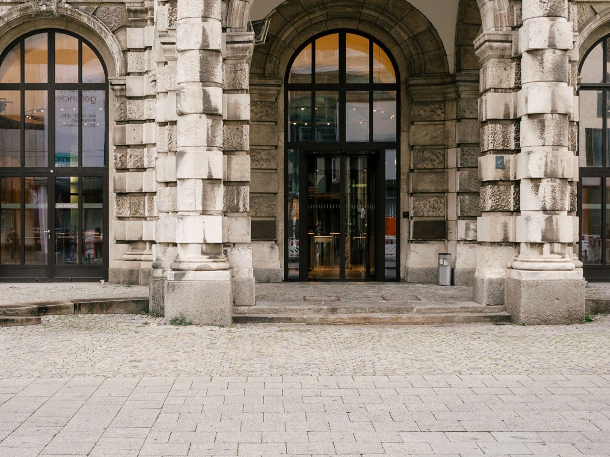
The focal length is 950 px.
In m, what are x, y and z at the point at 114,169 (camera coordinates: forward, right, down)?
(18.45, -3.77, -1.16)

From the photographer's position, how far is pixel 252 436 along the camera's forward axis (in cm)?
719

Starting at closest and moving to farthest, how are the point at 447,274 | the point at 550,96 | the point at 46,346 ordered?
the point at 46,346 < the point at 550,96 < the point at 447,274

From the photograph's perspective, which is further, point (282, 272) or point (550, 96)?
point (282, 272)

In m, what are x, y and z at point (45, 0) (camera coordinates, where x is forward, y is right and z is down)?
(17.87, -5.04, -4.42)

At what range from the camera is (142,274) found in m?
18.2

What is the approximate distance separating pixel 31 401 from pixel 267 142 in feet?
37.6

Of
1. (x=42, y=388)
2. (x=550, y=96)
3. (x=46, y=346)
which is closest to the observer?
(x=42, y=388)

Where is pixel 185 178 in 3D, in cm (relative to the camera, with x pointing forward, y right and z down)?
(1364, -174, -73)

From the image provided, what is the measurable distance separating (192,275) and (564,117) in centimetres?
578

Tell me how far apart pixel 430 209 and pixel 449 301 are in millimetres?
4058

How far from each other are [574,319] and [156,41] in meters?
7.59

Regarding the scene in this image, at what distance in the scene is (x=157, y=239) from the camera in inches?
570

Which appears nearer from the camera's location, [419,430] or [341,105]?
[419,430]

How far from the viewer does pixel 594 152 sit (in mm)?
19715

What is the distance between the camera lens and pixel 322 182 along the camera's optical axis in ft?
64.6

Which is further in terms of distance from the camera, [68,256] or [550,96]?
[68,256]

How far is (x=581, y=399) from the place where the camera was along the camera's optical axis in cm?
874

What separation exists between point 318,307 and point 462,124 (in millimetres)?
6197

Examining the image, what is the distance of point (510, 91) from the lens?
14.7m

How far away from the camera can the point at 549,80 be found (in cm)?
1380

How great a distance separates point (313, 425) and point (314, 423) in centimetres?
10

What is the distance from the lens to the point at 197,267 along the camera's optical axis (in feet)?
44.5
